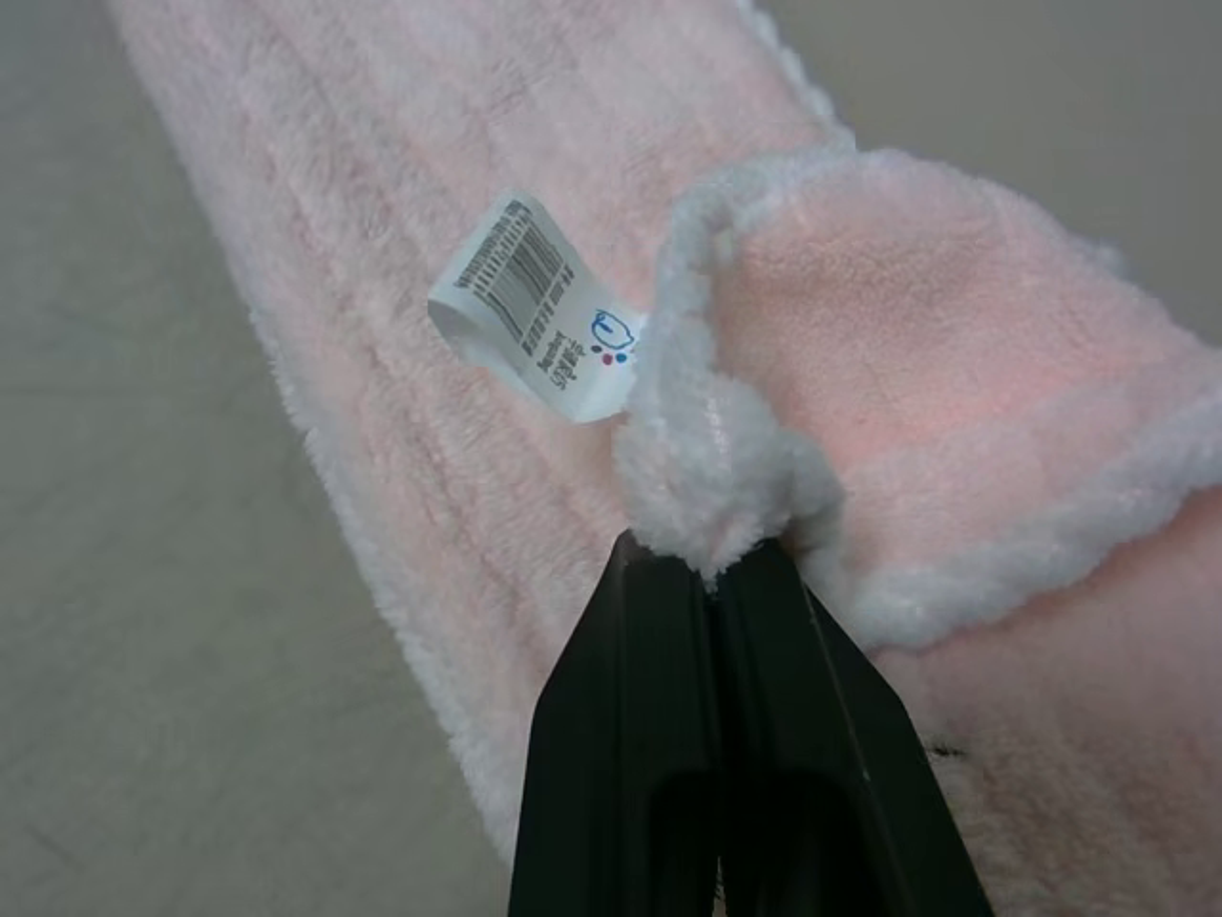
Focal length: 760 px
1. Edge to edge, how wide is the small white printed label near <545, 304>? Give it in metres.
Probably around 0.027 metres.
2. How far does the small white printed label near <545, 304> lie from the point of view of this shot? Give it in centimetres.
Estimated at 9.6 centimetres.
